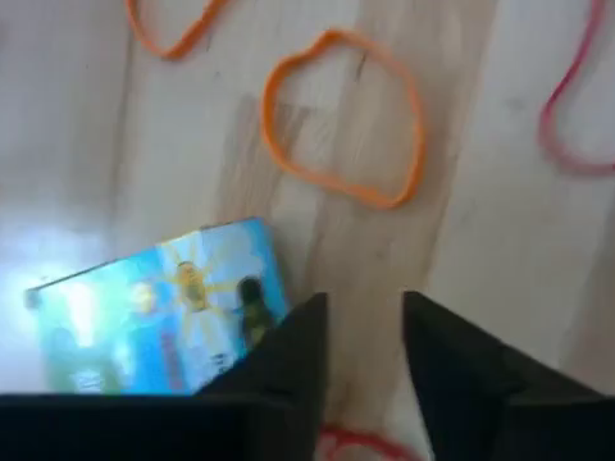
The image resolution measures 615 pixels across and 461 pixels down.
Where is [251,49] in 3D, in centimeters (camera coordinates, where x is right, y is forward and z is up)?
(-2.0, 15.4, 6.7)

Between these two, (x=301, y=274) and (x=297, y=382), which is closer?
(x=297, y=382)

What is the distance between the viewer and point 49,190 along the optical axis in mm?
207

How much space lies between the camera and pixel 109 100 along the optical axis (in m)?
0.186

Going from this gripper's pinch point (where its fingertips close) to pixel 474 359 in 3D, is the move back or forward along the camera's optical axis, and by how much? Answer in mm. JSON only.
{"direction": "back", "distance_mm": 41}

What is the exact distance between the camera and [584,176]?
0.112m

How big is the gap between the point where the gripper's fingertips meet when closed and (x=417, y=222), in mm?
39

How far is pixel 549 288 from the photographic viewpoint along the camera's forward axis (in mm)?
118

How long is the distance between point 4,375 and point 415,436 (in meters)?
0.224

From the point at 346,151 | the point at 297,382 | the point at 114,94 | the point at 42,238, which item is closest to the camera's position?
the point at 297,382

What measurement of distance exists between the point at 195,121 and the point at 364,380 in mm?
118

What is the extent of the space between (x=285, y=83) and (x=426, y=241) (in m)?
0.075

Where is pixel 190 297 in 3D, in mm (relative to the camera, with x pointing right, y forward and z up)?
(-38, 136, -22)

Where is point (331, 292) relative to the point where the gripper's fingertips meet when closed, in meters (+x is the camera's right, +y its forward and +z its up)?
(-0.007, 0.039, -0.002)

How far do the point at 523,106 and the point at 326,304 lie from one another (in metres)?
0.082

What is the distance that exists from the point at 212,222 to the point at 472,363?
0.402 feet

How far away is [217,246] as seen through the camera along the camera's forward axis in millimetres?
133

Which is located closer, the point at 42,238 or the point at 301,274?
the point at 301,274

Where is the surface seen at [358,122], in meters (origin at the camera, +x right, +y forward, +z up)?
(0.017, 0.139, 0.036)

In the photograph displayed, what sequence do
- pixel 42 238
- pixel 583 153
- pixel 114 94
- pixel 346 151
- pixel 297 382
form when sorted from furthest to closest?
pixel 42 238 → pixel 114 94 → pixel 346 151 → pixel 583 153 → pixel 297 382

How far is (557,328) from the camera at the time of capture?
118mm

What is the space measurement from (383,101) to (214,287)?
0.265 ft

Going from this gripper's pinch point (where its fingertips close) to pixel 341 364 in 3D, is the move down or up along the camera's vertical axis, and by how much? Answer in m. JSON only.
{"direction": "down", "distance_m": 0.028}

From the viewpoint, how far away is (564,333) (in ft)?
0.384

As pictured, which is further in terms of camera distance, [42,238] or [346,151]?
[42,238]

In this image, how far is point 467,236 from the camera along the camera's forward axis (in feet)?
0.416

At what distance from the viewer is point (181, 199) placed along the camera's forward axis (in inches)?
6.81
